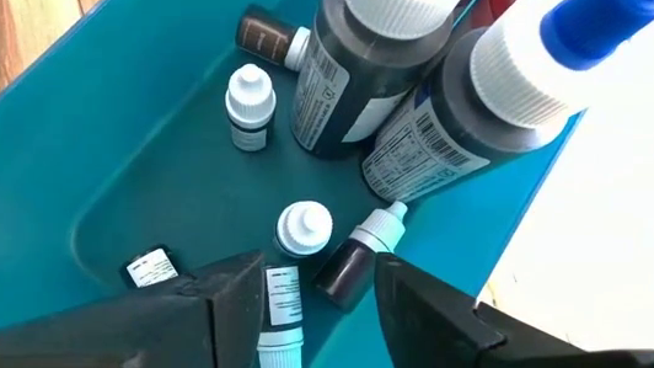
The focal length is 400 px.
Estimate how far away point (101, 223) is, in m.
0.157
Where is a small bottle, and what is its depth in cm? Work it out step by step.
Pixel: (346, 276)
Opposite edges: (330, 299), (400, 203)
Size in pixels = √((400 - 330)² + (299 - 203)²) = 119 px
Physical size ≈ 4.6 cm
Depth = focal length · physical size / size in pixels = 400 · 4.6 / 119 = 15.5 cm
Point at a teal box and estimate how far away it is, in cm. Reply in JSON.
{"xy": [95, 169], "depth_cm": 15.0}
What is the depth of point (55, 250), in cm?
14.3
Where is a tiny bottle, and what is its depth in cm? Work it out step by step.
Pixel: (269, 38)
Opposite edges: (263, 57), (280, 21)
Size in pixels = √((280 - 263)² + (57 - 21)²) = 40 px
Physical size ≈ 1.6 cm
Depth = focal length · physical size / size in pixels = 400 · 1.6 / 40 = 16.0 cm
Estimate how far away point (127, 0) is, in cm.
11.5
